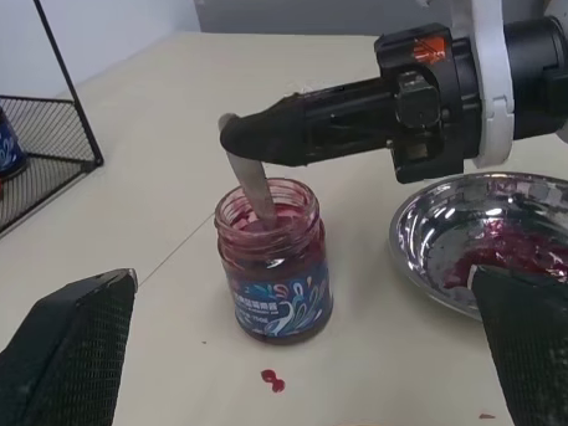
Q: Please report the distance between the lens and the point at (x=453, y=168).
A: 21.1 cm
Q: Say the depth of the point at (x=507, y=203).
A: 32.5 cm
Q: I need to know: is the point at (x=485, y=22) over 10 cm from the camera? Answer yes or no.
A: Yes
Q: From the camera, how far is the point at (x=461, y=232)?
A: 31.9 cm
